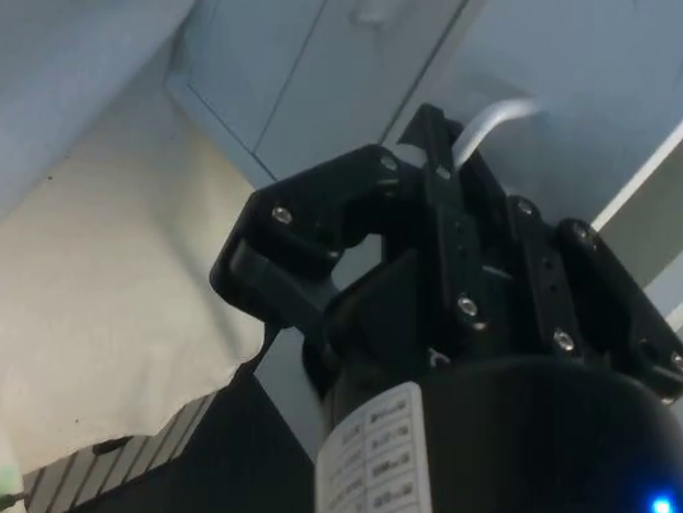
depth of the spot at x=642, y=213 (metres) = 0.34
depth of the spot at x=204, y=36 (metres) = 0.51
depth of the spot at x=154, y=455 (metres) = 1.10
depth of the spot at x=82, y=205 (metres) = 0.58
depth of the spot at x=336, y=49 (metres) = 0.44
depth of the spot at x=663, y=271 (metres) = 0.34
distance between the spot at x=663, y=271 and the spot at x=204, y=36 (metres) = 0.32
